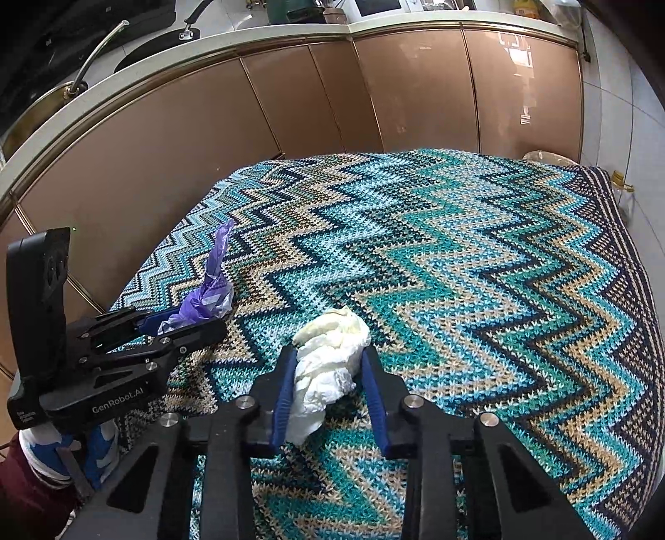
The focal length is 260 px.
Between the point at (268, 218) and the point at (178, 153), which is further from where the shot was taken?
point at (178, 153)
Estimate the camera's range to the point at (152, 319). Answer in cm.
16.6
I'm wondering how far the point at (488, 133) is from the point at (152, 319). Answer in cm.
112.8
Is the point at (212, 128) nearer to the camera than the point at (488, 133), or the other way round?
point at (212, 128)
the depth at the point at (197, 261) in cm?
26.1
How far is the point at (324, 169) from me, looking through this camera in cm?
30.2
